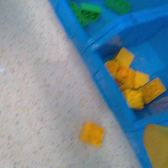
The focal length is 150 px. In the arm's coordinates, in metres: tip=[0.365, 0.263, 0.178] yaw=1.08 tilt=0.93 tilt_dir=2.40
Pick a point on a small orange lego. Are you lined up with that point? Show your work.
Small orange lego: pixel (92, 134)
Going straight down, the gripper lands at: (33, 140)
Offset right in the image ≈ 0.089 m
Offset up in the image ≈ 0.009 m
Image right, in the arm's axes = (cos(yaw), sin(yaw)) = (cos(1.08), sin(1.08)) = (0.471, 0.882)
Image up, in the arm's axes = (-sin(yaw), cos(yaw)) = (-0.882, 0.471)
Move = offset right × image right + offset up × image up = 0.089 × (0.471, 0.882) + 0.009 × (-0.882, 0.471) = (0.034, 0.083) m
New position = tip + move = (0.365, 0.263) + (0.034, 0.083) = (0.399, 0.346) m
Distance to move = √(0.034² + 0.083²) = 0.090 m
Lined up (within 0.02 m)? 0.090 ≥ 0.02, so no
